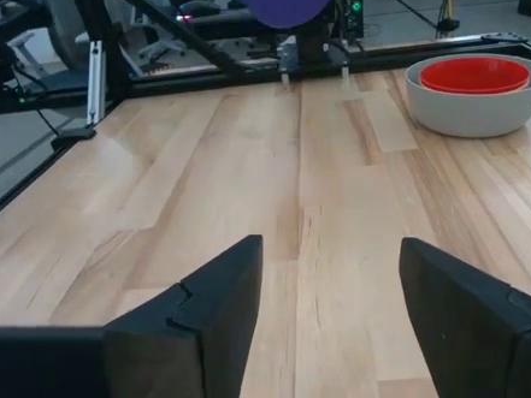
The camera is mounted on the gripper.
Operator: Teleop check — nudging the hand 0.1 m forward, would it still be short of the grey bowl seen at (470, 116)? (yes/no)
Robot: Yes.
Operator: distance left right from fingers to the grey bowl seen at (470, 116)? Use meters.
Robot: Should be 0.171 m right.
